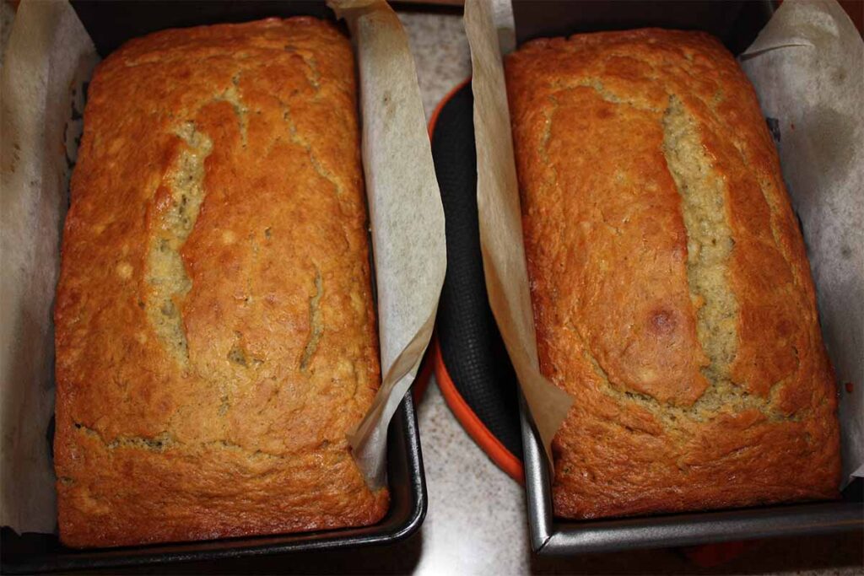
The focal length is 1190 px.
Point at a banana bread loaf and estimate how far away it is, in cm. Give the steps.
Pixel: (214, 293)
Opposite edges: (197, 535), (236, 26)
Span in pixels = sqrt((236 - 197)^2 + (535 - 26)^2) = 510 px
Real span: about 19.0 cm
Distance from the camera = focal length * real span / span in pixels = 1190 * 19.0 / 510 = 44.3 cm
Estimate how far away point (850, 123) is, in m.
0.460
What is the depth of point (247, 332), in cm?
43.4
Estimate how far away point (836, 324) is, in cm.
46.1
